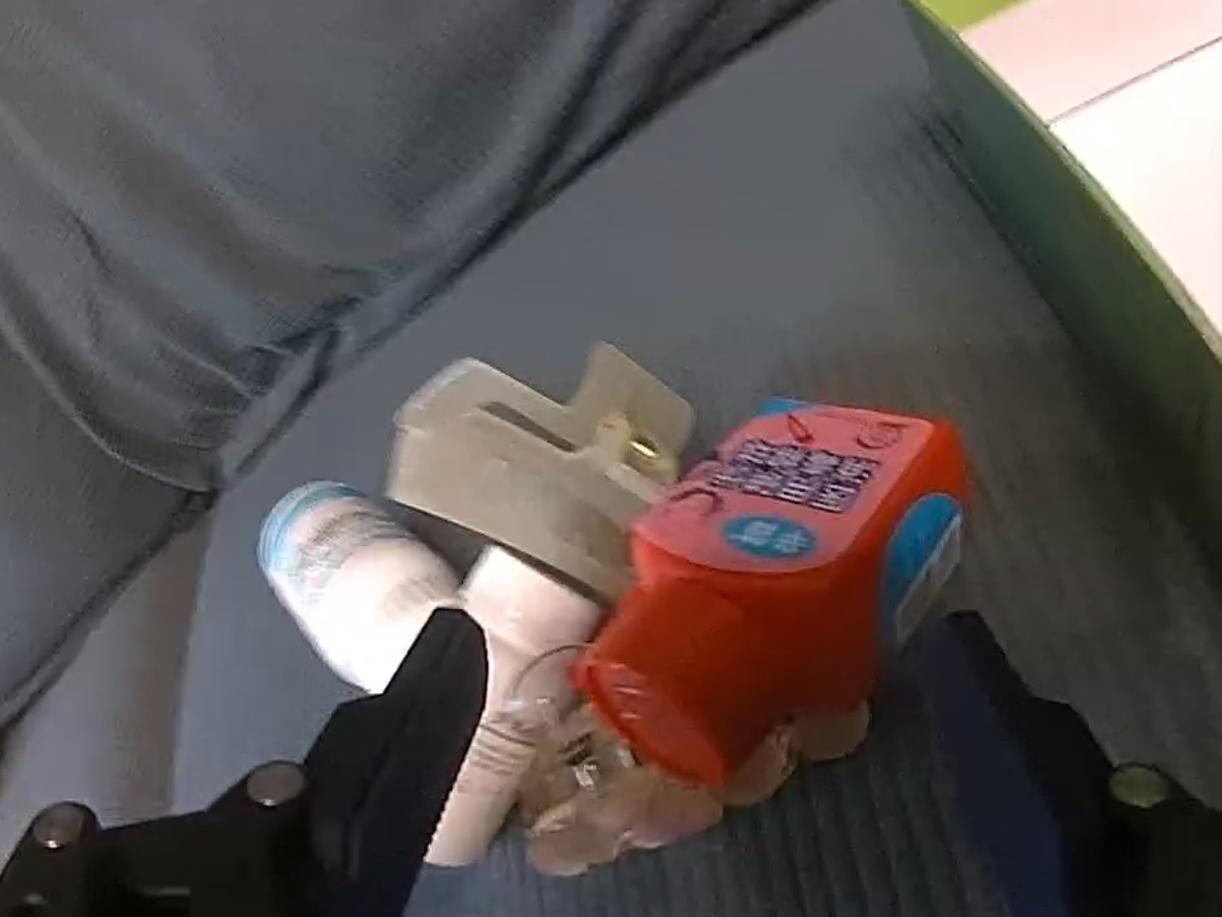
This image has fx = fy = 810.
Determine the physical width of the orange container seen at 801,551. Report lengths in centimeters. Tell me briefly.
The orange container seen at 801,551 measures 5.3 cm across.
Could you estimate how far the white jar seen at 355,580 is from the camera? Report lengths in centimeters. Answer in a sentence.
The white jar seen at 355,580 lies at roughly 22.4 cm from the camera.
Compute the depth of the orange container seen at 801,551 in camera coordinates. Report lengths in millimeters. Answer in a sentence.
In camera coordinates, the orange container seen at 801,551 has a depth of 138 mm.
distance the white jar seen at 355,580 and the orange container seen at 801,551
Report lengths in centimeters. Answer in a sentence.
The Euclidean distance from the white jar seen at 355,580 to the orange container seen at 801,551 measures 15.2 cm.
